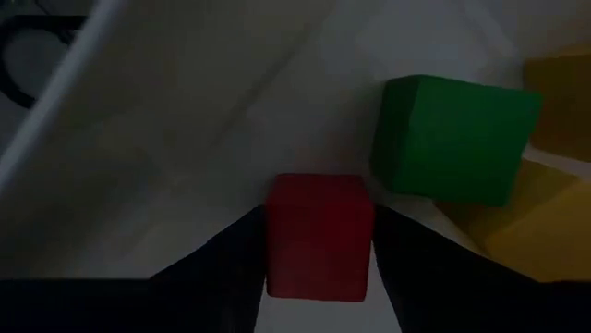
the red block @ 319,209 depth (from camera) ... 8.1 centimetres.
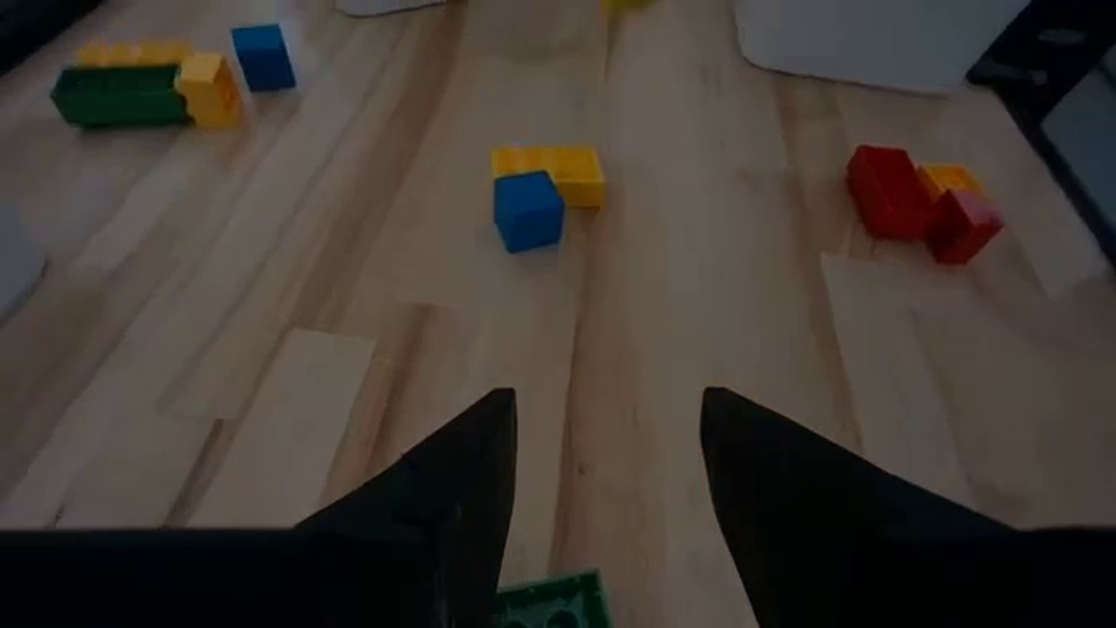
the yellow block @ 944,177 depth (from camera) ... 35.3 centimetres.
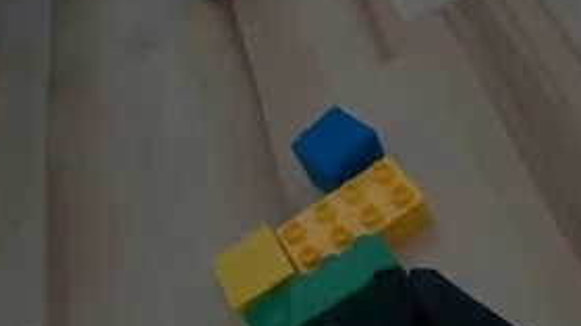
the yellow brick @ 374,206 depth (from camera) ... 29.5 centimetres.
